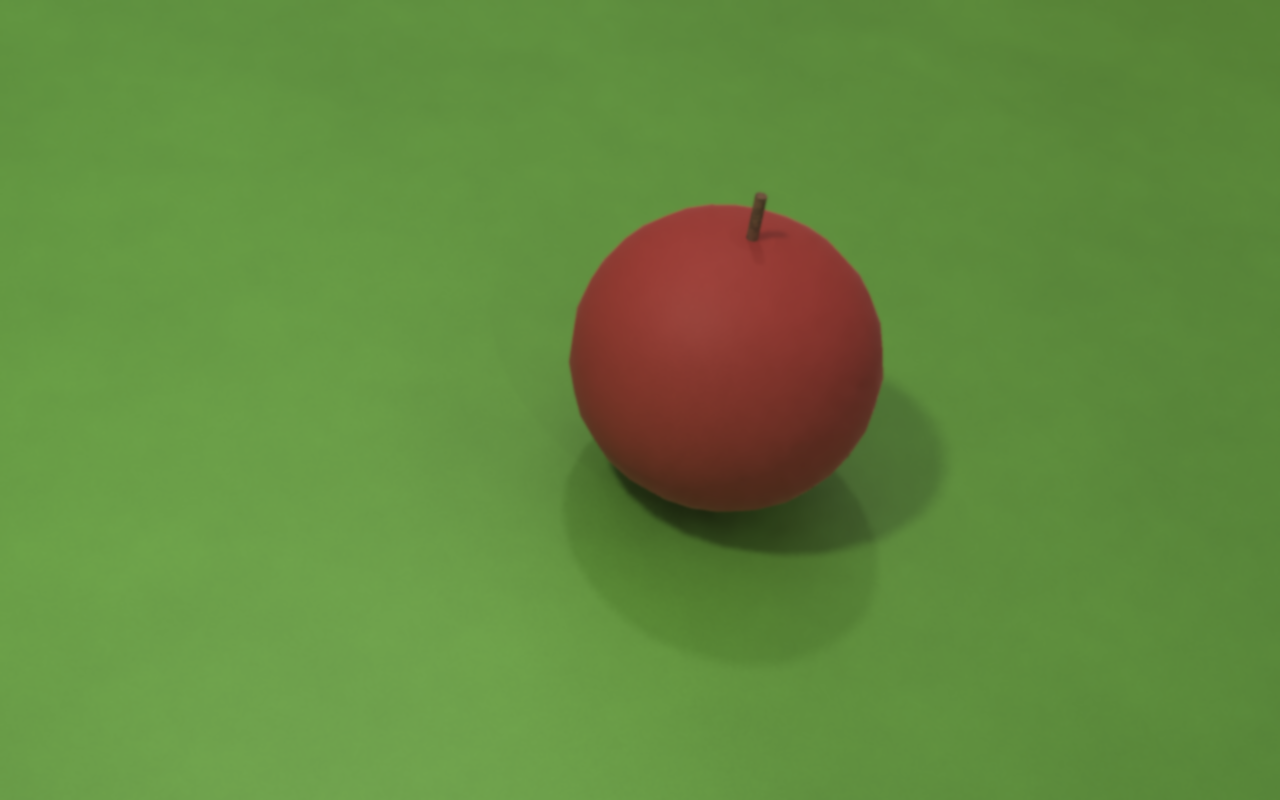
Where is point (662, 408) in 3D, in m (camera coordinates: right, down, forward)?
(0.004, 0.002, 0.340)

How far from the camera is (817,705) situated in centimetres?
33.6

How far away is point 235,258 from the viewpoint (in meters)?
0.422

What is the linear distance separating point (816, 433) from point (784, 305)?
0.087ft

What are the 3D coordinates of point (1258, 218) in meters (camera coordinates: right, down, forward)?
(0.181, -0.053, 0.509)

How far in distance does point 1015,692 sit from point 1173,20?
0.345 meters

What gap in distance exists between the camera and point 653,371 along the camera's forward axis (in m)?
0.339

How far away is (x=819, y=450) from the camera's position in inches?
13.68

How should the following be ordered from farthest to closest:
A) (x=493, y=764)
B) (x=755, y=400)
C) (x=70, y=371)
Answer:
(x=70, y=371) → (x=755, y=400) → (x=493, y=764)

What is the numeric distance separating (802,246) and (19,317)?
0.587 ft

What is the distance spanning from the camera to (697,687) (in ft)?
1.100

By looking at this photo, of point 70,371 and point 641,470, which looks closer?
point 641,470

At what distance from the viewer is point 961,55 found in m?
0.564

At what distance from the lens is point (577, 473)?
379 mm

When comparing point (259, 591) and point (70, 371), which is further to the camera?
point (70, 371)

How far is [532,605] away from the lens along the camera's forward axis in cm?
34.6

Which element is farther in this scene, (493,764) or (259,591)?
(259,591)

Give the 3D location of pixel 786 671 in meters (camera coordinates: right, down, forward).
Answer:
(0.029, 0.053, 0.342)

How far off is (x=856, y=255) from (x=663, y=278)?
0.433 ft

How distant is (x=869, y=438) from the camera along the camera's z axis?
40.3cm

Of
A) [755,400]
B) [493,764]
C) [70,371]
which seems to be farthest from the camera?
[70,371]

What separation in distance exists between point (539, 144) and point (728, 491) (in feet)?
0.551

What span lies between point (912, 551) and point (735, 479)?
5.2cm
